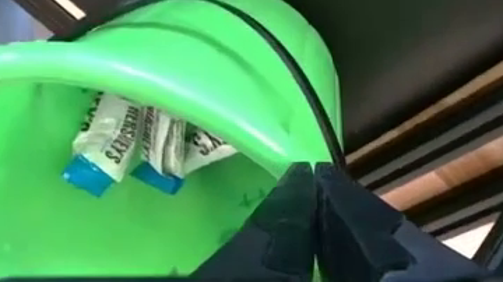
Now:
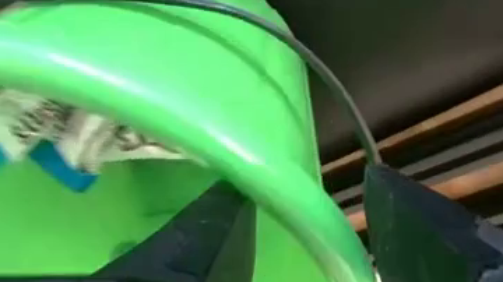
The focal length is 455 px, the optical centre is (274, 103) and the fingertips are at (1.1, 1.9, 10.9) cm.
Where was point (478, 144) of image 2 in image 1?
[501, 109]
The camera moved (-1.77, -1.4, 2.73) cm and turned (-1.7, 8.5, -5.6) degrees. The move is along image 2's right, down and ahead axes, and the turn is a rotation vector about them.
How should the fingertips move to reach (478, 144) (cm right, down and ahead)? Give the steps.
Same point in image 1: (501, 109)
Lens distortion: small
Without the rotation = (501, 109) rotated by (1.7, -8.5, 5.6) degrees = (421, 113)
Disparity in x = 421 − 478 = -57 px
Pixels from centre = 421 − 274 = 147 px
Depth = (focal length × move right − pixels from centre × move ahead) / disparity = (455 × (-1.77) − 147 × 2.73) / (-57) = (-805.35 − 401.31) / (-57) = -1206.66 / (-57) = 21.2 cm
Right of the camera = (x − centre x) × depth / focal length = (478 − 274) × 21.2 / 455 = 9.5 cm
Down from the camera = (y − centre y) × depth / focal length = (144 − 103) × 21.2 / 455 = 1.9 cm
From the fingertips = (right, down, depth) − fingertips = (9.5, 1.9, 21.2) − (1.1, 1.9, 10.9) = (8.4, 0.0, 10.3) cm
Between the fingers? no
